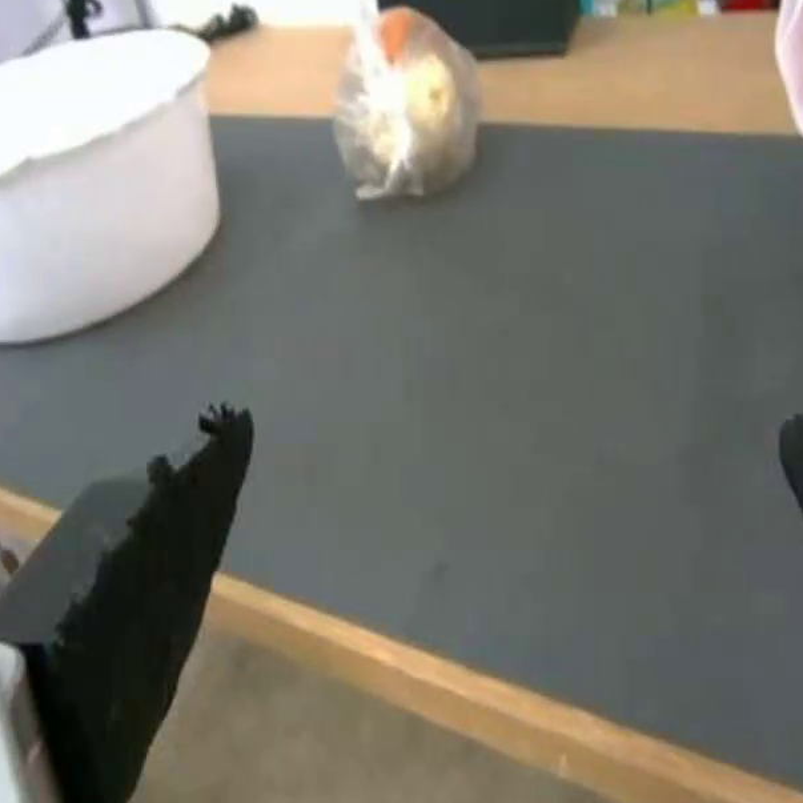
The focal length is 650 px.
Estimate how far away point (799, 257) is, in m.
0.401
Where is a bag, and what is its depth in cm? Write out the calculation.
Location: (406, 117)
Edges: (337, 103), (480, 103)
Span in pixels = 480 - 337 = 143 px
Physical span ≈ 10.8 cm
Distance = focal length · physical span / span in pixels = 650 · 10.8 / 143 = 49.1 cm
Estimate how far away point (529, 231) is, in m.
0.458
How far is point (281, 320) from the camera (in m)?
0.429
